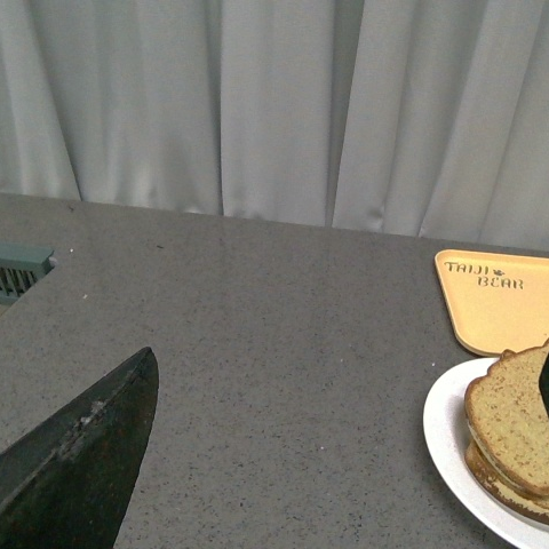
Does the part of the plate at 445,423 fall inside the left half of the frame?
Options: no | yes
-> no
Imagine wiping the image blank with a sideways stroke beginning at the left border. Does the slice at 508,423 vanish ahead of the centre point?
Options: no | yes
-> no
